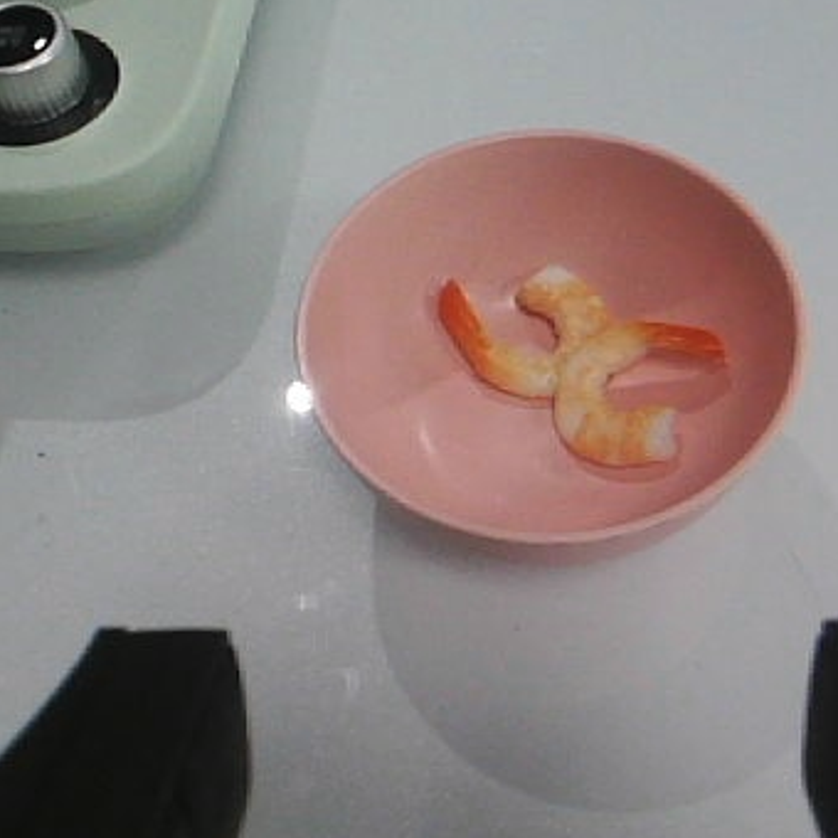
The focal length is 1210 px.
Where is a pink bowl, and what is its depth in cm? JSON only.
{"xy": [499, 205], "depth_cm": 36.6}
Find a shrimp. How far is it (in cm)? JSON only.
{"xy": [614, 437], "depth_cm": 34.9}
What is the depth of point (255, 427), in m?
0.376
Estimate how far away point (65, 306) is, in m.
0.403
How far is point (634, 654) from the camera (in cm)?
33.2
